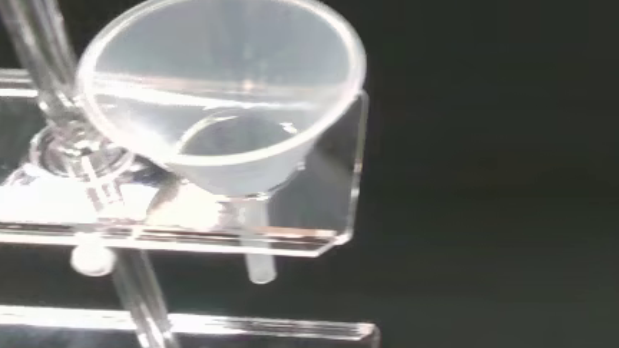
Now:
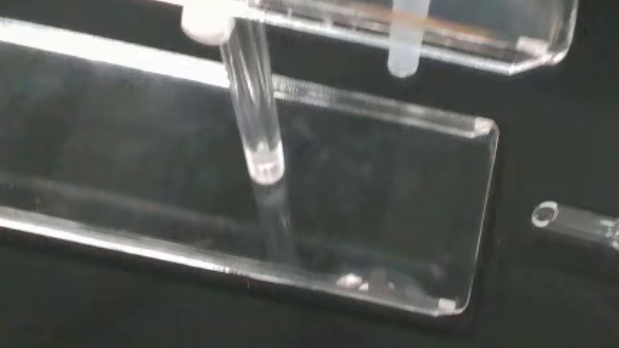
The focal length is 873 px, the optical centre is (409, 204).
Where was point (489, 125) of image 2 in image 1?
[370, 327]
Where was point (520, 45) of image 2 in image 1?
[319, 234]
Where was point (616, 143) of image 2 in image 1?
[481, 327]
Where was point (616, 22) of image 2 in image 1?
[469, 230]
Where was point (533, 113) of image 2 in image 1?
[408, 313]
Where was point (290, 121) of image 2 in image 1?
out of view
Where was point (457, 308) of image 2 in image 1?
out of view
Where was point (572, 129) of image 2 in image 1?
[442, 321]
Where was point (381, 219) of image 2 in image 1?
out of view
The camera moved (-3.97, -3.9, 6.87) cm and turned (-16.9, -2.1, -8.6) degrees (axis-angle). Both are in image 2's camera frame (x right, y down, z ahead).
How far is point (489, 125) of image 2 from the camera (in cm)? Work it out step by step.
In image 1: (370, 327)
Lens distortion: small
Without the rotation = (370, 327) rotated by (16.9, 2.1, 8.6) degrees = (404, 64)
Parallax in x = 404 - 489 = -85 px
Pixels from centre = 404 - 409 = -5 px
Depth = (focal length * move right - pixels from centre * move ahead) / parallax = (873 * (-3.97) - (-5) * 6.87) / (-85) = (-3465.81 - (-34.35)) / (-85) = -3431.46 / (-85) = 40.4 cm
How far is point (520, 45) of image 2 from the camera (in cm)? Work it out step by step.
In image 1: (319, 234)
Lens distortion: small
Without the rotation = (319, 234) rotated by (16.9, 2.1, 8.6) degrees = (365, -40)
Parallax in x = 365 - 520 = -155 px
Pixels from centre = 365 - 409 = -44 px
Depth = (focal length * move right - pixels from centre * move ahead) / parallax = (873 * (-3.97) - (-44) * 6.87) / (-155) = (-3465.81 - (-302.28)) / (-155) = -3163.53 / (-155) = 20.4 cm
